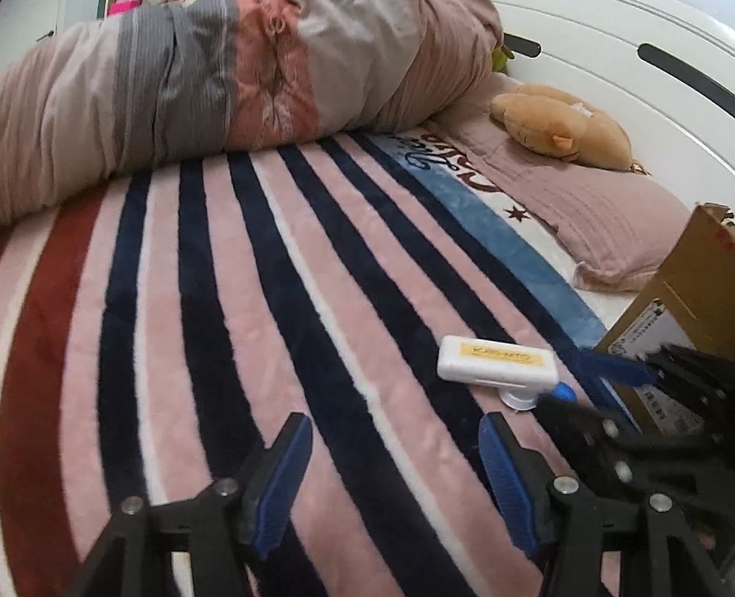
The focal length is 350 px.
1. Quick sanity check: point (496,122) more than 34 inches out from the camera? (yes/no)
no
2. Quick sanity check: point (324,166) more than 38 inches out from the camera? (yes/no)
no
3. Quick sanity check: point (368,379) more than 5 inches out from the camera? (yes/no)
yes
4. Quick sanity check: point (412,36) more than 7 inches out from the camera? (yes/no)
yes
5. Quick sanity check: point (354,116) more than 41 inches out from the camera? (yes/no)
no
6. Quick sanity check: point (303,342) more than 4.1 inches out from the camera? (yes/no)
yes
